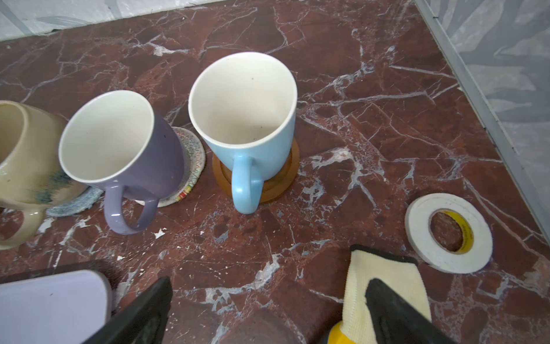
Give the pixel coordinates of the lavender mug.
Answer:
(120, 144)

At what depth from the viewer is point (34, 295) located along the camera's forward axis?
20.6 centimetres

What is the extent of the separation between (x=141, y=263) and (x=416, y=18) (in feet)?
1.661

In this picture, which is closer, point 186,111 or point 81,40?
point 186,111

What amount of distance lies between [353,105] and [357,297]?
0.215 meters

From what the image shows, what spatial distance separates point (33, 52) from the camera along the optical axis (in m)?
0.357

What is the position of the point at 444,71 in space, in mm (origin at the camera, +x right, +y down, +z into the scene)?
(233, -130, 287)

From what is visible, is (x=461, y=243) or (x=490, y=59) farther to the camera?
(x=490, y=59)

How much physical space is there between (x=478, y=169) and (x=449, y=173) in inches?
1.24

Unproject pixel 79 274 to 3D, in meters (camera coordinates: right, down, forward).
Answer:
(-0.216, 0.106, 0.205)

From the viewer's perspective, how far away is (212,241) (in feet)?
0.726

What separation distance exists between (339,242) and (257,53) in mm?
189

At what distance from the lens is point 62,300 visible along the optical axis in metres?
0.203

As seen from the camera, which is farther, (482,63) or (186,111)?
(482,63)

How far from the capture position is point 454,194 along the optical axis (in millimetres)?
227

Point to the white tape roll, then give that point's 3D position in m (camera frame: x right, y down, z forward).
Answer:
(447,233), at (0.178, 0.060, 0.213)

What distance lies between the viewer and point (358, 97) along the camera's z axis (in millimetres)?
279

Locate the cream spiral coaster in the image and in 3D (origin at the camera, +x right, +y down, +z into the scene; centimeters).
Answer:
(193, 161), at (-10.6, -1.2, 25.2)

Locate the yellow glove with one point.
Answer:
(385, 277)

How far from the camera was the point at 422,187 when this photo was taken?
23.2 cm

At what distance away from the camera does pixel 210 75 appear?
0.535ft

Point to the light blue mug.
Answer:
[245,119]
